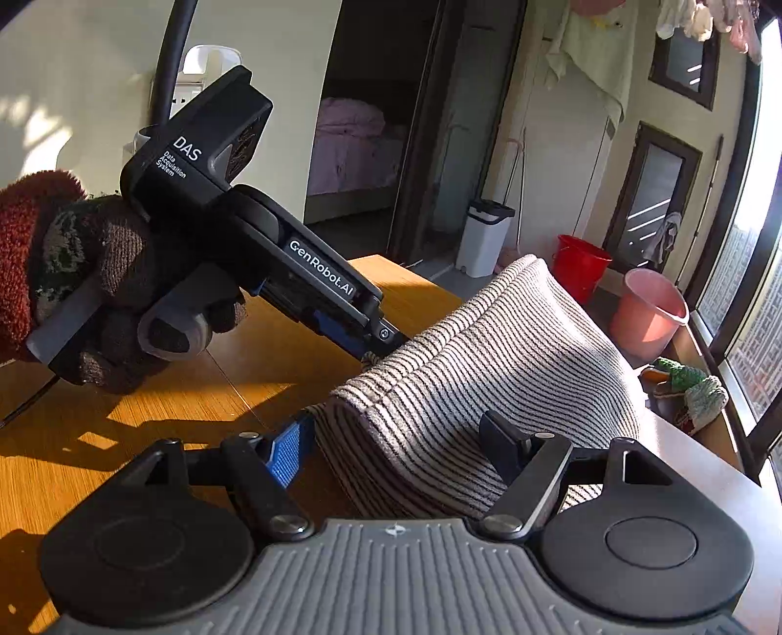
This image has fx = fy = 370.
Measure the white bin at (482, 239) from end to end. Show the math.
Actual size ≈ 41.9 cm
Edges: (467, 275), (495, 201)
Apparent size = sqrt((495 - 467)^2 + (275 - 201)^2) = 79 px
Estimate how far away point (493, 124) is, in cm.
195.3
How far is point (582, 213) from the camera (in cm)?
193.4
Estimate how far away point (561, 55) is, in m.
1.307
